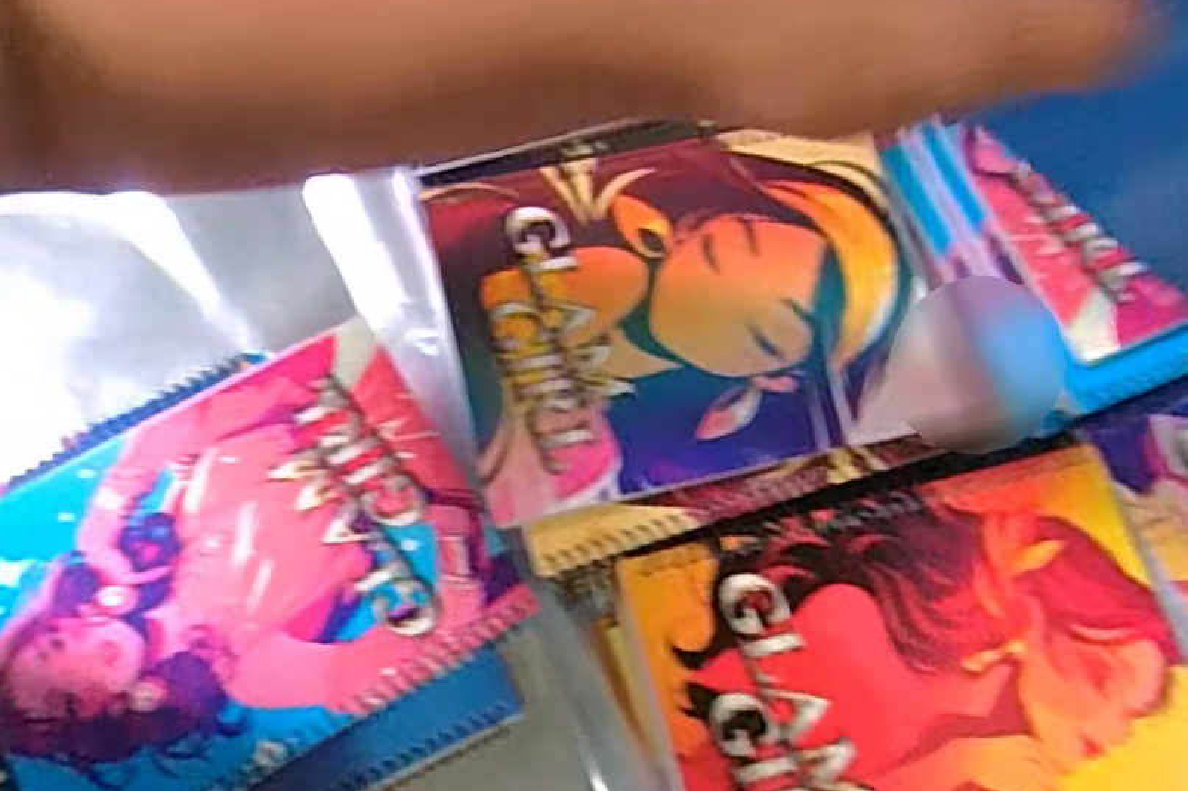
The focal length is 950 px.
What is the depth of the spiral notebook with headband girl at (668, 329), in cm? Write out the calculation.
Edges: (457, 354), (907, 251)
Real size ≈ 18.9 cm
Size in pixels = √((907 − 457)² + (354 − 251)²) = 462 px
Depth = focal length × real size ÷ size in pixels = 950 × 18.9 ÷ 462 = 38.9 cm
